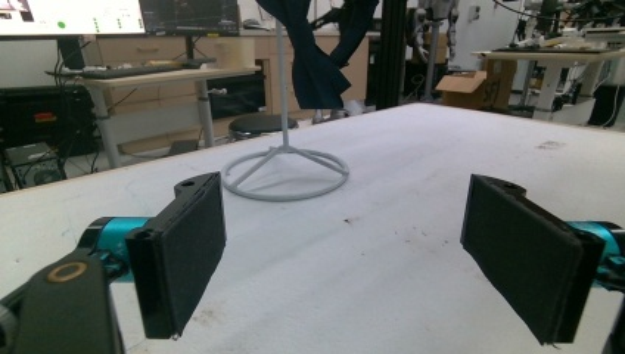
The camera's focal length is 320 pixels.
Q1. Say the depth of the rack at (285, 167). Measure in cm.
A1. 36.7 cm.

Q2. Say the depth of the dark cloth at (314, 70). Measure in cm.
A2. 23.5 cm.

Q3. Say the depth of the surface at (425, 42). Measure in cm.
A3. 344.0 cm.

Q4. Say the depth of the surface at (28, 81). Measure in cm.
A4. 228.1 cm.

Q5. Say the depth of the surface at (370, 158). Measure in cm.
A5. 39.0 cm.

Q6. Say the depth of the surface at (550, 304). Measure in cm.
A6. 6.7 cm.

